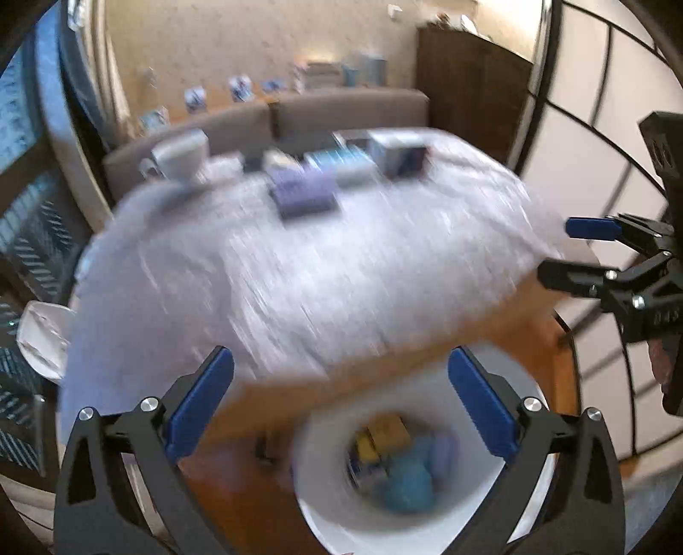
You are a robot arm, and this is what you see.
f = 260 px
Looking at this photo, what's the depth of pixel <423, 149>?
A: 327 mm
B: 144 mm
C: 217 mm
D: 95 mm
=> A
How far away from the viewer does pixel <420, 254> sit?
A: 69 mm
B: 242 mm
C: 130 mm
D: 37 mm
=> B
How far from the camera would you say pixel <456, 489> is?
A: 265 mm
B: 127 mm
=> A
For this image, determine the depth of pixel <335, 176>.
A: 200 mm
B: 469 mm
C: 306 mm
D: 717 mm
=> C
distance from camera to pixel <519, 220>?
A: 171 mm
B: 102 mm
C: 61 mm
D: 285 mm
=> D
Estimate the distance between the camera and pixel <492, 196>.
A: 318 mm
B: 489 mm
C: 754 mm
=> A
If you stretched a string from pixel <335, 176> straight to pixel <519, 220>, how long would it be?
A: 125 mm
B: 253 mm
=> B
